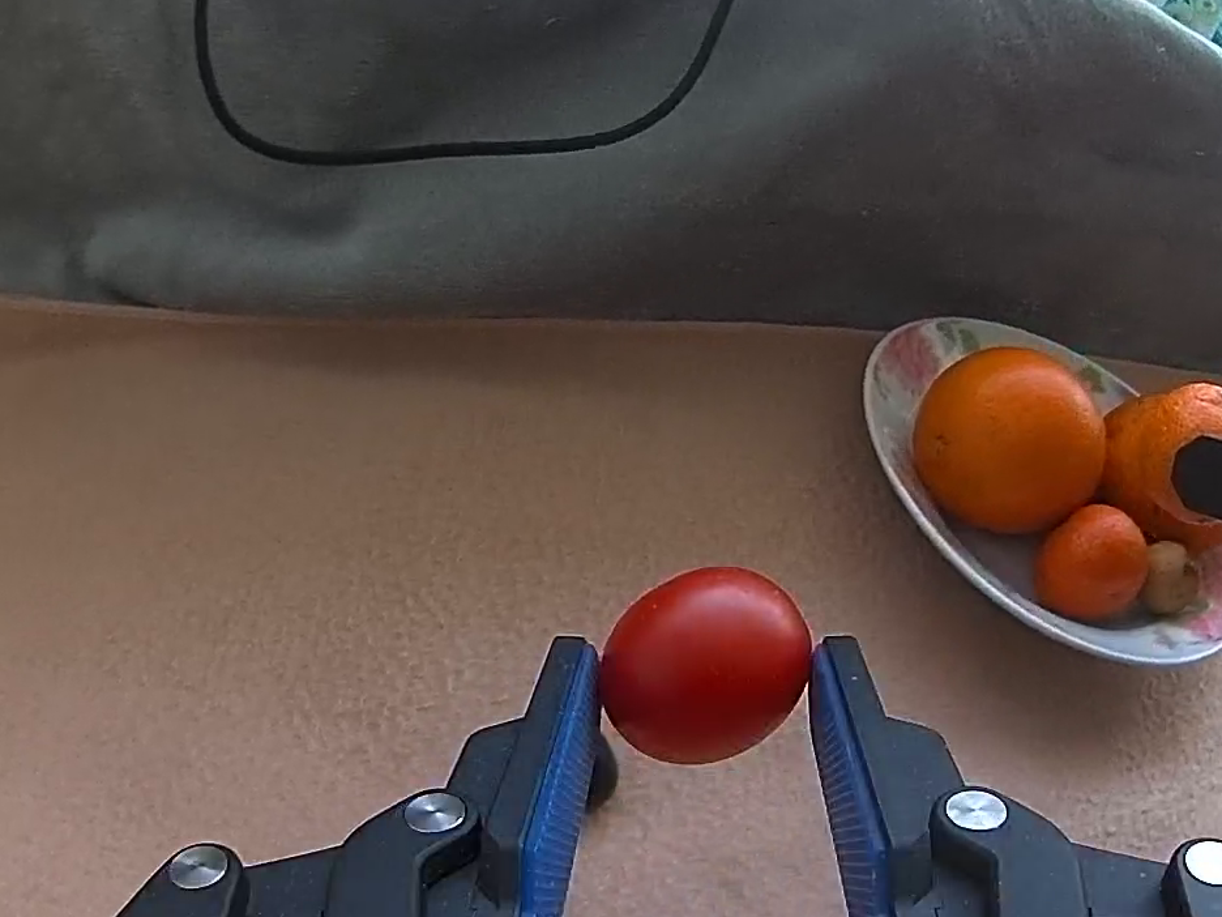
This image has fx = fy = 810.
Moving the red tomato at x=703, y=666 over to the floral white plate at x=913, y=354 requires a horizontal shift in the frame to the right.
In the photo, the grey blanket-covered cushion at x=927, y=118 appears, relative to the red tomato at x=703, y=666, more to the right.
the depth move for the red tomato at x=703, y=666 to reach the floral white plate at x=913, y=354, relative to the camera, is farther
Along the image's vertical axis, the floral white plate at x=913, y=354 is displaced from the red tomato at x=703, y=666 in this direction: up.
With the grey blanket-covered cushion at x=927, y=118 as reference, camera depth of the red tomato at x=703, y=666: closer.
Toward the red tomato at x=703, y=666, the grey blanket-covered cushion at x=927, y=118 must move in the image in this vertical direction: down.
